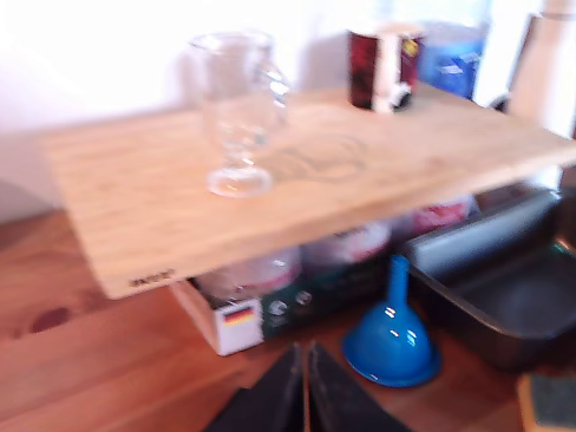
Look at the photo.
depth to the spot at 108,358: 0.468 meters
the spot at 137,381 z distance from camera: 0.444 meters
depth to the spot at 567,269: 0.589 meters
